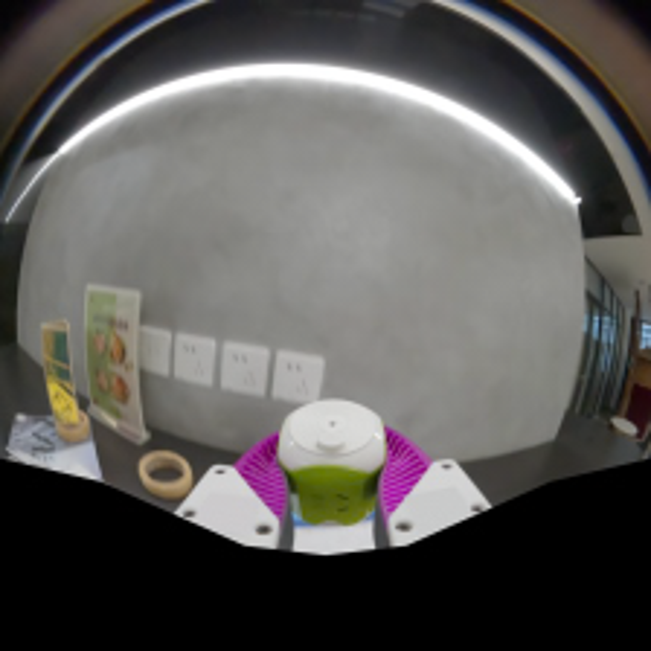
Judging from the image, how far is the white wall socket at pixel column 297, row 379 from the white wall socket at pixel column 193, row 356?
Approximately 208 mm
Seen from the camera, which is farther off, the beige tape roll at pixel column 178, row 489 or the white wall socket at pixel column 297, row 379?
The white wall socket
